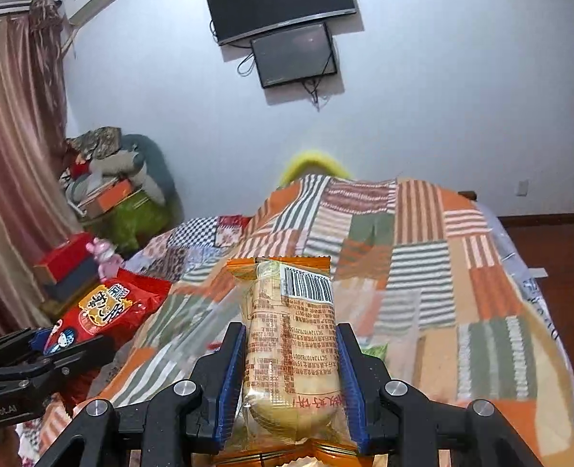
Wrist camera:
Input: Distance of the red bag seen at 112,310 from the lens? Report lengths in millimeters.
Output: 172
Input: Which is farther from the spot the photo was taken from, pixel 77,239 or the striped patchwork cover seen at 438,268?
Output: pixel 77,239
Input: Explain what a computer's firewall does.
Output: A firewall monitors network traffic and blocks connections that its rules don't allow.
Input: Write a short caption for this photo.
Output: Robot grippers holding packaged snacks in a bedroom
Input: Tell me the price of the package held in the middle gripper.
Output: The photo doesn't show what the package cost, so I can't tell.
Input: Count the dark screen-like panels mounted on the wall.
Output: There are two dark panels on the wall.
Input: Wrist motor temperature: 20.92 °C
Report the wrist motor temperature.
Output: The wrist motor temperature is 20.92 °C.
